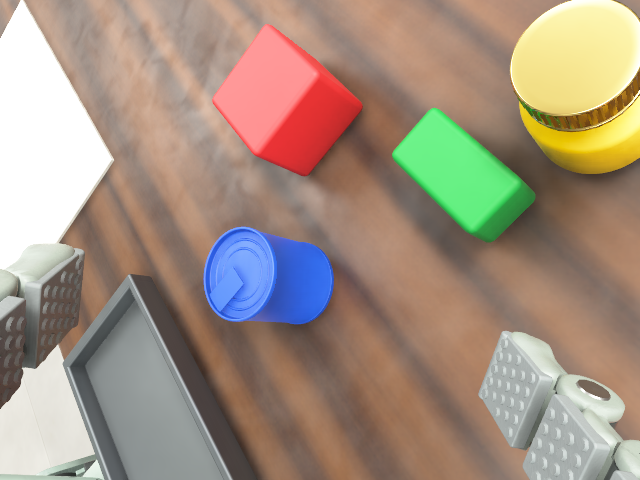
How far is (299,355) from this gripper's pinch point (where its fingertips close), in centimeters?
19.3

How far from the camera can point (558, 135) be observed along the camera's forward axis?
22.1 cm

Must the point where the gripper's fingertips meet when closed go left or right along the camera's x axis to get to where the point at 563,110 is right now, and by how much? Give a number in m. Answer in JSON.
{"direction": "right", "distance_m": 0.099}

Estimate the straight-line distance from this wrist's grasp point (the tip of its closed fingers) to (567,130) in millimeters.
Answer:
142

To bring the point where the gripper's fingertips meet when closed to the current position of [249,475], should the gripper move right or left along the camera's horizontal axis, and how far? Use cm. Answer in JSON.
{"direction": "left", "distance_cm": 3.8}

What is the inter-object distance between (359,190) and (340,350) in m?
0.099

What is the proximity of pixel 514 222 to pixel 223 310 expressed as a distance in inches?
6.56

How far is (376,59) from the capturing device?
0.337 m

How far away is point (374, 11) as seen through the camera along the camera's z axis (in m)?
0.344

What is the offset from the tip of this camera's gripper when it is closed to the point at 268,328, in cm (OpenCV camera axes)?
(-2.8, 3.5, 20.5)

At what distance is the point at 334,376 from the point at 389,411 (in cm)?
4.1

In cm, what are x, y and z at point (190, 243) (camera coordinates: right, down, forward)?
(-10.1, 0.3, 40.9)

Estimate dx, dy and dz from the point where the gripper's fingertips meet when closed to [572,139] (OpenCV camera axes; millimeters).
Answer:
(113, -66, 71)

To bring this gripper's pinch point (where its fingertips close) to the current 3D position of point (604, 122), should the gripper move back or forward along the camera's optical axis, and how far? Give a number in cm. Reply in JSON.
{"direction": "forward", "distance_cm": 5.6}

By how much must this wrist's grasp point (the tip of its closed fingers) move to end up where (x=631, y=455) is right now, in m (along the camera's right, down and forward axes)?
(0.069, 0.018, -0.044)

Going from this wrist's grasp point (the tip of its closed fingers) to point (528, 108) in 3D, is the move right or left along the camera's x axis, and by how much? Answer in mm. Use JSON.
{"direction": "right", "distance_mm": 91}

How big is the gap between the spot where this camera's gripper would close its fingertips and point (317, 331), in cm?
18.5

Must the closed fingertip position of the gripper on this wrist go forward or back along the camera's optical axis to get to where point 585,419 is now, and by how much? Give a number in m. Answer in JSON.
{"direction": "back", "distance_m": 0.033}

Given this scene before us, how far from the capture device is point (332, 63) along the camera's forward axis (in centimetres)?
35.7

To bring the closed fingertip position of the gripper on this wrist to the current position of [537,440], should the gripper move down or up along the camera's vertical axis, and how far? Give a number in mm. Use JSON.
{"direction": "down", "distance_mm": 23}
